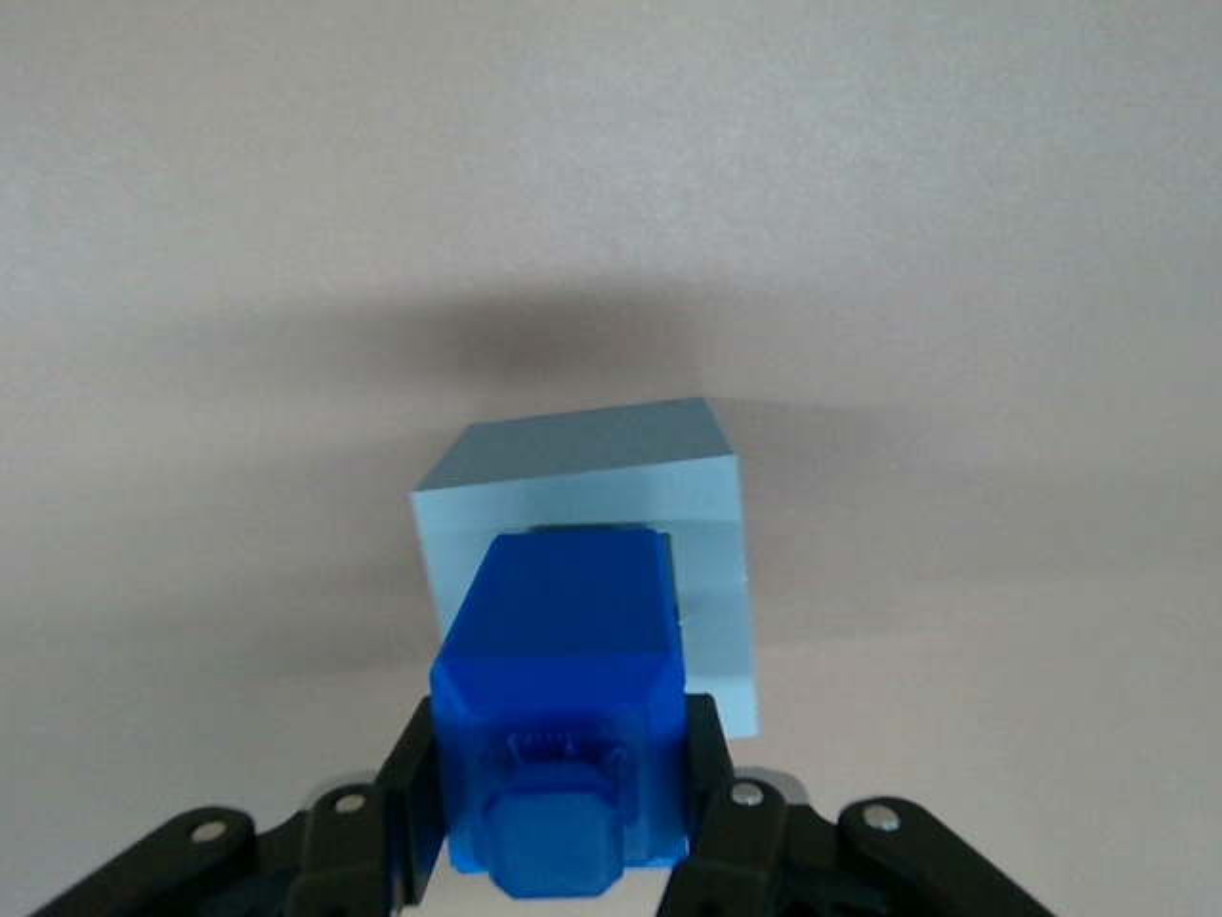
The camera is 270 mm above the tabletop.
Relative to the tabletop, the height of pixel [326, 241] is 0 mm.
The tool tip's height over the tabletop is 136 mm.
